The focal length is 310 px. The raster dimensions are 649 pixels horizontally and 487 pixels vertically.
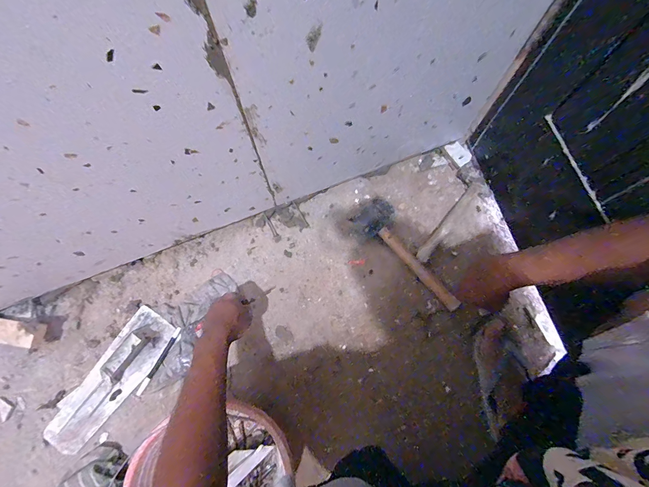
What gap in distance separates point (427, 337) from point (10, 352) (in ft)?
2.985

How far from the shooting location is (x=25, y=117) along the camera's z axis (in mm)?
324

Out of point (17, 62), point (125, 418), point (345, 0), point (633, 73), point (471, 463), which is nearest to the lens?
point (17, 62)

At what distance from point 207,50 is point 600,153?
1.905 feet

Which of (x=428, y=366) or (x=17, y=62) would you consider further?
(x=428, y=366)

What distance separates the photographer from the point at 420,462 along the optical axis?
22.83 inches

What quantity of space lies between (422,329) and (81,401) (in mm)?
729

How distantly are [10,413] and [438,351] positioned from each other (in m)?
0.916

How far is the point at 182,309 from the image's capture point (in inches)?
27.07

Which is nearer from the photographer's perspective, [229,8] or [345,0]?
[229,8]

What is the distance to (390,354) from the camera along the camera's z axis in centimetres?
66.6

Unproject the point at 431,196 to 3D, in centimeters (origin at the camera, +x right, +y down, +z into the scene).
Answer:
(27.6, -12.0, 79.6)

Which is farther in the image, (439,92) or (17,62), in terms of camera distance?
(439,92)

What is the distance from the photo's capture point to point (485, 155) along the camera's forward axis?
729 mm

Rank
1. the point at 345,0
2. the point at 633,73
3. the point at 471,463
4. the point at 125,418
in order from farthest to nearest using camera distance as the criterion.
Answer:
the point at 125,418 → the point at 471,463 → the point at 633,73 → the point at 345,0

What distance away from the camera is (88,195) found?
0.463m

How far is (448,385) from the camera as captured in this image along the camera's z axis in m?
0.639

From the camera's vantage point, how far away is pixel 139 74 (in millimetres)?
332

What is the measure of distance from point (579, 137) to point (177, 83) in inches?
23.79

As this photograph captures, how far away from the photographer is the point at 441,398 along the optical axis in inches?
24.78

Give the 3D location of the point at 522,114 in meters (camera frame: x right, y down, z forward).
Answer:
(0.382, -0.249, 0.596)

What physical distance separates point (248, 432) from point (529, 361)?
59.1 cm

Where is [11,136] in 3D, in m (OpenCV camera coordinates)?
(-0.340, -0.117, 0.336)
